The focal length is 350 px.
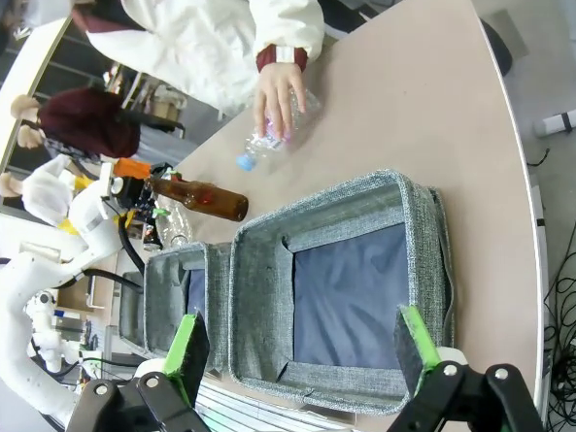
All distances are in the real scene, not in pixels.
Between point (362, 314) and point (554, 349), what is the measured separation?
0.924 meters

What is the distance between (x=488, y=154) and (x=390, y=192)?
0.114 m

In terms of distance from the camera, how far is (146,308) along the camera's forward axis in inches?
28.64

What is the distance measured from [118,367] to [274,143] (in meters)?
2.154

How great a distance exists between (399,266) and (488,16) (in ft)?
5.177

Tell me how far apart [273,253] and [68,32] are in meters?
5.657

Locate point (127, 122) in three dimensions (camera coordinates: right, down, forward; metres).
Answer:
(-1.020, -0.600, 2.028)

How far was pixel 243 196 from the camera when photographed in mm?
664

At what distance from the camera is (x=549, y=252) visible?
940 mm

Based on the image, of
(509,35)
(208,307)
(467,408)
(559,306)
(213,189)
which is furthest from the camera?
(509,35)

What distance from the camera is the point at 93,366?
2.058m

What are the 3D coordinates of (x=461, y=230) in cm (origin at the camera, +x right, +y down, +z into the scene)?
(17.9, 1.4, 33.2)

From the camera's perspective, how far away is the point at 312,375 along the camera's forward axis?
42.9 centimetres

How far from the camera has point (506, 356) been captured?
0.855 ft

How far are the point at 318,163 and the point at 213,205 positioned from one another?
8.47 inches

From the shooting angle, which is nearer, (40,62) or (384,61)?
(384,61)

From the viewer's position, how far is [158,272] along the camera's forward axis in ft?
2.513

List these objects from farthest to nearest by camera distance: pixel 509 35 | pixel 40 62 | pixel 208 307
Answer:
pixel 40 62, pixel 509 35, pixel 208 307

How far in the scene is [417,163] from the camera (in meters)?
0.393

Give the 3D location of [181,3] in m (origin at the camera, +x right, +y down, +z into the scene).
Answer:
(-0.222, -0.444, 0.614)

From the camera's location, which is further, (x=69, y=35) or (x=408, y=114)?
(x=69, y=35)

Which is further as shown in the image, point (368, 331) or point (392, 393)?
point (368, 331)

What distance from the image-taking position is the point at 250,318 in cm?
49.3
